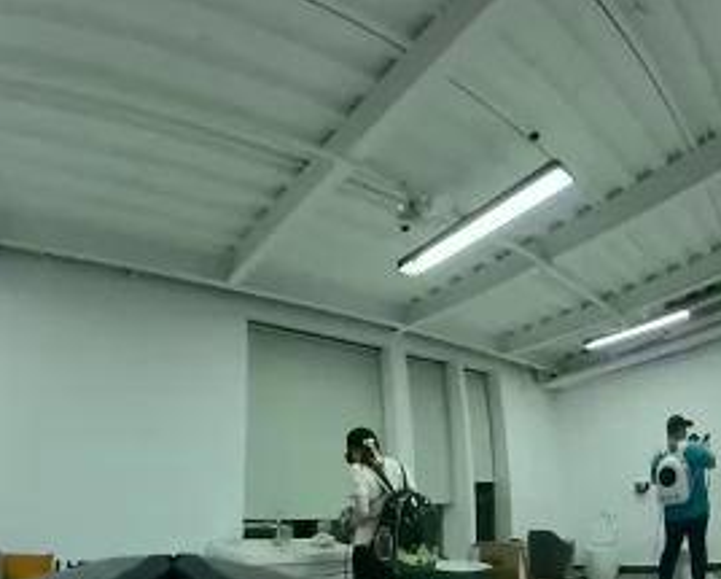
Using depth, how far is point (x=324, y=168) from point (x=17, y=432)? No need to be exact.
About 8 ft, straight-line.
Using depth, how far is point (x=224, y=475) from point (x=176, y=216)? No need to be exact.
About 6 ft, straight-line.
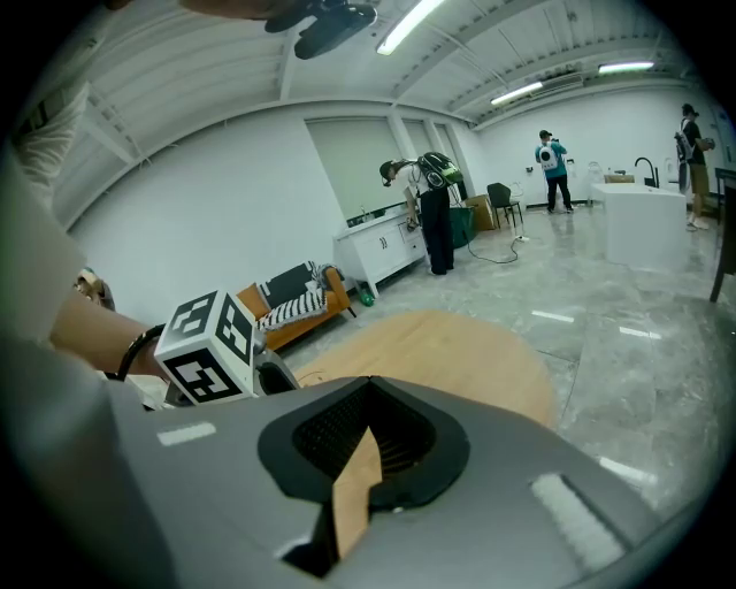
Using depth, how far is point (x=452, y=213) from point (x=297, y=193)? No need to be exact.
About 7 ft, straight-line.
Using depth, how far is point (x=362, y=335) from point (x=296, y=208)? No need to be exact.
About 6 ft, straight-line.
